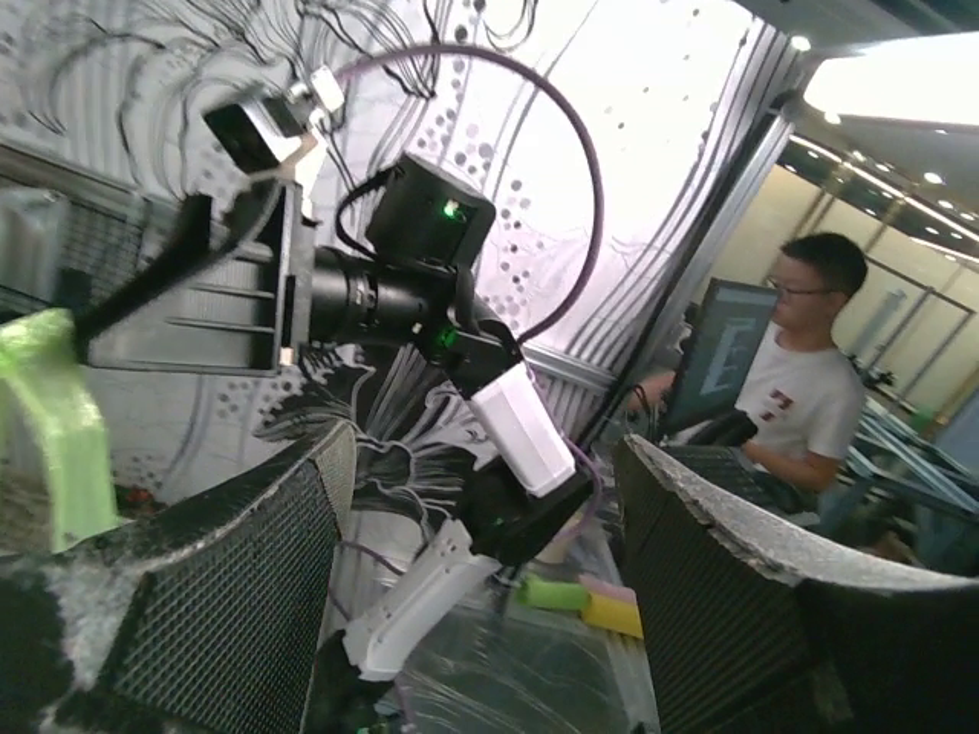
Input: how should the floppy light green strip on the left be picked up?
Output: pinch it gently near one end
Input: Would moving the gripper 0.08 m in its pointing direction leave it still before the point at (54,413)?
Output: no
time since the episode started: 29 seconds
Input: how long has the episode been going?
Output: 29 seconds
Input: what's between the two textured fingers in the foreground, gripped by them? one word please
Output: nothing
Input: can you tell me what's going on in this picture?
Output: a black and white robot arm is in front of a patterned backdrop, with a person in a white t-shirt by a monitor on the right.
